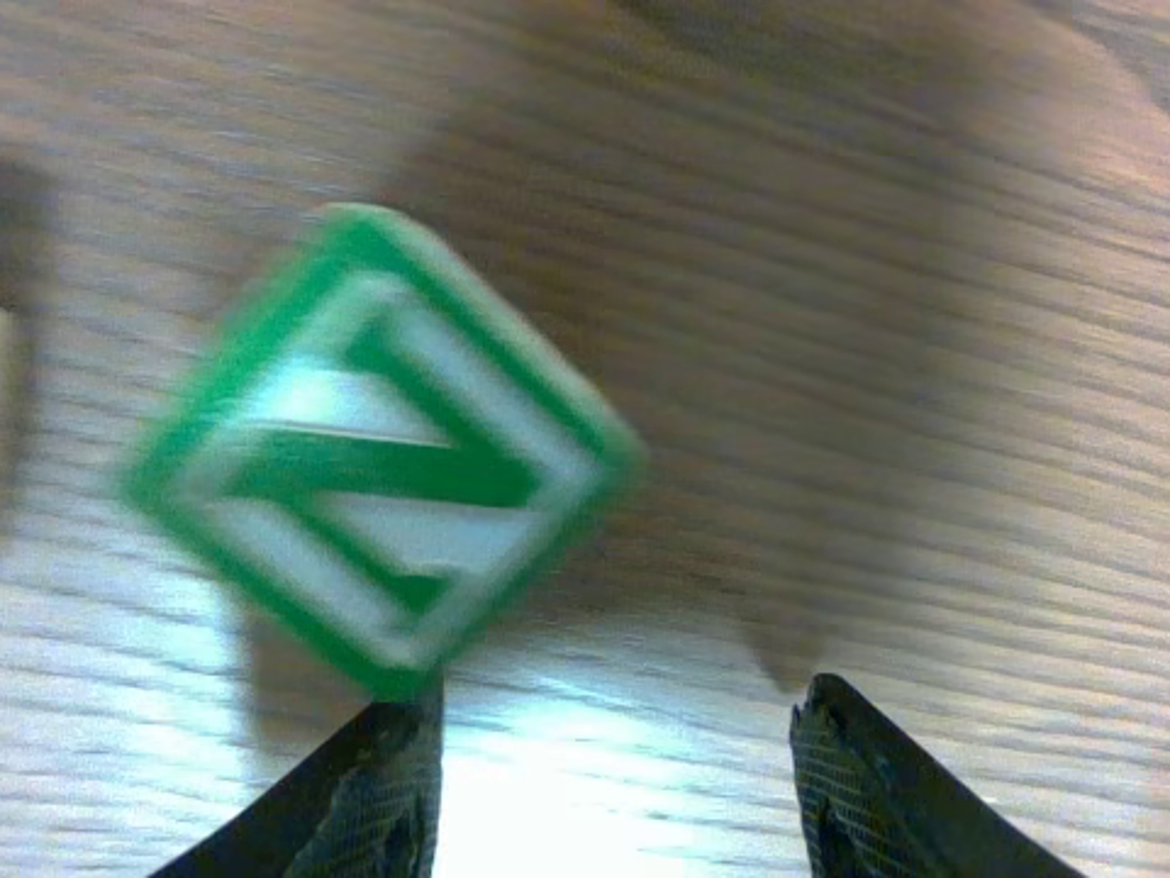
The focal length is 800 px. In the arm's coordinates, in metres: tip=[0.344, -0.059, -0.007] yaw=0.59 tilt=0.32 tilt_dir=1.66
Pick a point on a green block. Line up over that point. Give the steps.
Green block: pixel (386, 459)
Where the gripper would land: (598, 703)
Gap right in the picture ≈ -0.021 m
Gap up in the picture ≈ 0.038 m
Picture right, in the arm's axes = (cos(yaw), sin(yaw)) = (cos(0.59), sin(0.59)) = (0.831, 0.556)
Picture up, in the arm's axes = (-sin(yaw), cos(yaw)) = (-0.556, 0.831)
Move = gap right × picture right + gap up × picture up = -0.021 × (0.831, 0.556) + 0.038 × (-0.556, 0.831) = (-0.039, 0.020) m
Goal = tip + move = (0.344, -0.059) + (-0.039, 0.020) = (0.305, -0.039) m
Length of the move = √((-0.039)² + 0.020²) = 0.044 m
Lined up already (within 0.02 m)? 0.044 ≥ 0.02, so no
